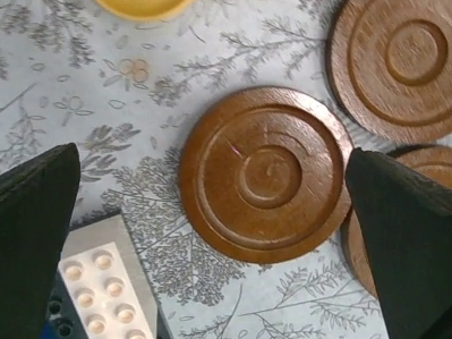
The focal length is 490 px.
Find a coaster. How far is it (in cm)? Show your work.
Position in the image: (264, 197)
Opposite edges: (263, 262), (267, 88)
Span in pixels = √((267 - 263)² + (262 - 88)²) = 174 px
Physical span ≈ 10.8 cm
Depth = focal length · physical span / span in pixels = 490 · 10.8 / 174 = 30.4 cm
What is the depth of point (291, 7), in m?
0.29
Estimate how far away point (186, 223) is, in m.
0.30
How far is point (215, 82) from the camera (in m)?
0.29
